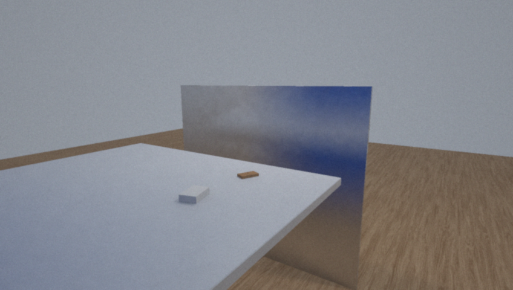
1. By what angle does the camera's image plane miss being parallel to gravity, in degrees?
12°.
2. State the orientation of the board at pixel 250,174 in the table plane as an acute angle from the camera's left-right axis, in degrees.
31°.
